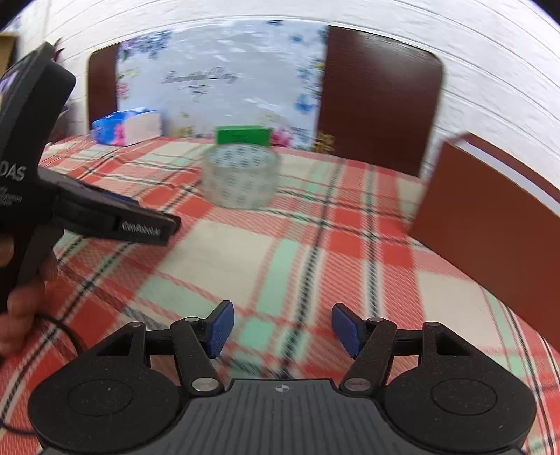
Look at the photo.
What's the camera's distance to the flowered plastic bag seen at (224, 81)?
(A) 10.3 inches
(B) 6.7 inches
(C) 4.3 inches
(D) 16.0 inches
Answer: (D)
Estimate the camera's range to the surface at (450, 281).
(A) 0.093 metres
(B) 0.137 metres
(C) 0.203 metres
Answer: (C)
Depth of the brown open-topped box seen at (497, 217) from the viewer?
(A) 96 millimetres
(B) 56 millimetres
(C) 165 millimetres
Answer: (C)
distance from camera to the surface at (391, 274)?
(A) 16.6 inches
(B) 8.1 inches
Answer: (B)
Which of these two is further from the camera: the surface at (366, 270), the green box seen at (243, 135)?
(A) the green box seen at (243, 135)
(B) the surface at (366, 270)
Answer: (A)
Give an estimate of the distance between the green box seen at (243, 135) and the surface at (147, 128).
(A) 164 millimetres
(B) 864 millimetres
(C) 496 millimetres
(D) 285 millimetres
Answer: (D)
